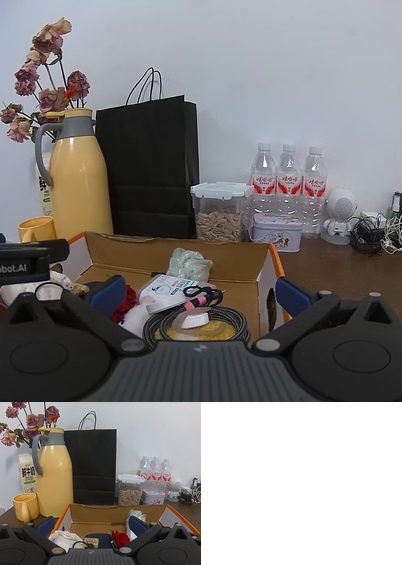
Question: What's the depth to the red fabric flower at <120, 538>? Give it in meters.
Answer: 0.221

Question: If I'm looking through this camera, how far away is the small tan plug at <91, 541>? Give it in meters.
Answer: 0.217

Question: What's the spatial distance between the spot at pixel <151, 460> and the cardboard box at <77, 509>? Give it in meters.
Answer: 0.467

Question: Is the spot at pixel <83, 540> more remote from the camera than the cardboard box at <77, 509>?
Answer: No.

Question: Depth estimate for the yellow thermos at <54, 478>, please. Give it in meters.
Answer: 0.352

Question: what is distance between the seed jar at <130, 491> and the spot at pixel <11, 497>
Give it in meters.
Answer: 0.784

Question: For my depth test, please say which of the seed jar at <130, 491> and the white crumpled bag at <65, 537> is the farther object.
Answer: seed jar

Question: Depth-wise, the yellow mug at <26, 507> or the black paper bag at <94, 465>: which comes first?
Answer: yellow mug

